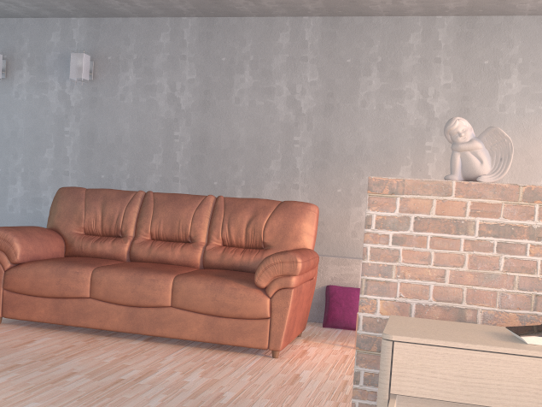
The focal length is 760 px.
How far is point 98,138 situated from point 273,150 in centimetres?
160

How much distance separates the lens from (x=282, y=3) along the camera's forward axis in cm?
593

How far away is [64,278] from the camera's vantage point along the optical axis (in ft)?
15.9

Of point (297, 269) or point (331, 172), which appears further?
point (331, 172)

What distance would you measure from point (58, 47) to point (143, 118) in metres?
1.06

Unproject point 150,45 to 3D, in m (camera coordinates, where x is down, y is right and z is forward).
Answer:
(-1.37, -1.05, 6.59)

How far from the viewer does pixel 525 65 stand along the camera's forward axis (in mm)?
5955

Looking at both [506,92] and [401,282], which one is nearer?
[401,282]

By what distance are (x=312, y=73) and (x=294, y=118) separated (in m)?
0.39

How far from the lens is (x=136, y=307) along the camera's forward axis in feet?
15.6

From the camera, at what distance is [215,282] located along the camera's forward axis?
465cm

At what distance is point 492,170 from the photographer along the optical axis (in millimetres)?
2523

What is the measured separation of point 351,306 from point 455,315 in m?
3.42

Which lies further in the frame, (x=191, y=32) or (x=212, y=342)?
(x=191, y=32)

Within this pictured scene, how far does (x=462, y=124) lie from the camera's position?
256 centimetres

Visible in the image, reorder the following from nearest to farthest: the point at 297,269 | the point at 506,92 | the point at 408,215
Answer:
the point at 408,215 < the point at 297,269 < the point at 506,92

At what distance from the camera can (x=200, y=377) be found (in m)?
3.95

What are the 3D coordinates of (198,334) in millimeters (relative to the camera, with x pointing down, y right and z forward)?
(814, -450, 4658)

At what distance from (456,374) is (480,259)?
1.78 feet

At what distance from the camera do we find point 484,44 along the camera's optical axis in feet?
19.7

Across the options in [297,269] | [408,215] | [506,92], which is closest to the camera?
[408,215]

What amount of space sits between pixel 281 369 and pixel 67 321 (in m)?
1.51

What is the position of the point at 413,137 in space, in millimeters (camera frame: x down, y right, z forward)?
(-521, 1122, 6118)
